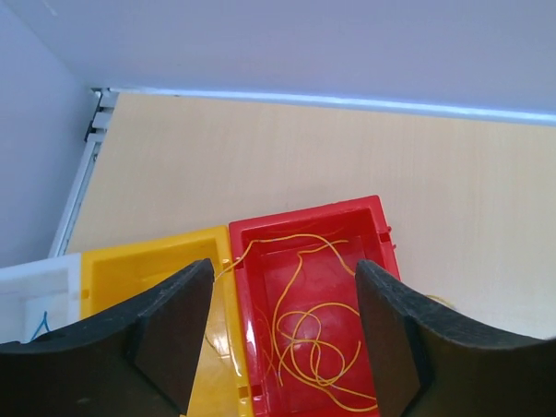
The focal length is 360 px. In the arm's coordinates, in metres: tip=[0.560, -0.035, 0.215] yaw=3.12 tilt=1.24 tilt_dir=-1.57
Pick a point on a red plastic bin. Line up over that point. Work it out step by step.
Red plastic bin: pixel (293, 412)
Spot straight below the gripper: (307, 316)
Gap right in the image ≈ -0.013 m
Gap up in the image ≈ -0.079 m
Image right, in the arm's axes = (cos(yaw), sin(yaw)) = (cos(3.12), sin(3.12)) = (-1.000, 0.022)
Image up, in the arm's axes = (-sin(yaw), cos(yaw)) = (-0.022, -1.000)
Move = gap right * image right + gap up * image up = -0.013 * (-1.000, 0.022) + (-0.079) * (-0.022, -1.000) = (0.015, 0.079) m
Target = tip + move = (0.560, -0.035) + (0.015, 0.079) = (0.575, 0.044) m
Distance to move = sqrt(0.015^2 + 0.079^2) = 0.080 m
Already lined up (within 0.02 m)? 0.080 >= 0.02, so no
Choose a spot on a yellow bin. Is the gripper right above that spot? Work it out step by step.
Yellow bin: pixel (117, 272)
Spot straight below the gripper: (307, 316)
Gap right in the image ≈ -0.158 m
Gap up in the image ≈ 0.034 m
Image right, in the arm's axes = (cos(yaw), sin(yaw)) = (cos(3.12), sin(3.12)) = (-1.000, 0.022)
Image up, in the arm's axes = (-sin(yaw), cos(yaw)) = (-0.022, -1.000)
Move = gap right * image right + gap up * image up = -0.158 * (-1.000, 0.022) + 0.034 * (-0.022, -1.000) = (0.157, -0.037) m
Target = tip + move = (0.560, -0.035) + (0.157, -0.037) = (0.717, -0.072) m
Distance to move = sqrt(0.157^2 + (-0.037)^2) = 0.161 m
Lined up (within 0.02 m)? 0.161 >= 0.02, so no
